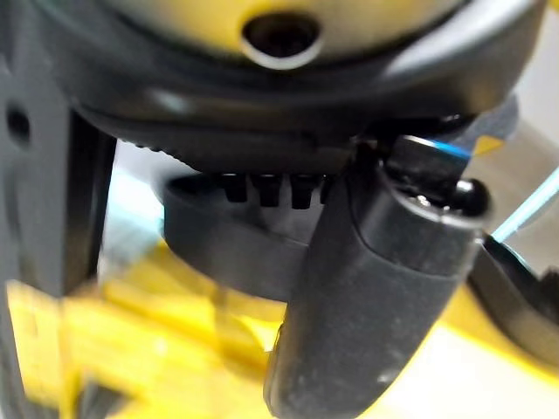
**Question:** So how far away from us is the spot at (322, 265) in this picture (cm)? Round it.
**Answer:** Looks like 7 cm.

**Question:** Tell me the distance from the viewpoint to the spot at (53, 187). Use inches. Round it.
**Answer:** Its depth is about 3 in.

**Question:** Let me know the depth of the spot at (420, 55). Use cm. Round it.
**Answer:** Maybe 4 cm.

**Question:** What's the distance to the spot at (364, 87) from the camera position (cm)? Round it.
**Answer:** The spot at (364, 87) sits about 5 cm away.

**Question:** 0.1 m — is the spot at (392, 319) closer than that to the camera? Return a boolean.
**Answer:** True

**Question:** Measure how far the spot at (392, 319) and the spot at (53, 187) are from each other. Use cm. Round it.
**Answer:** About 10 cm.

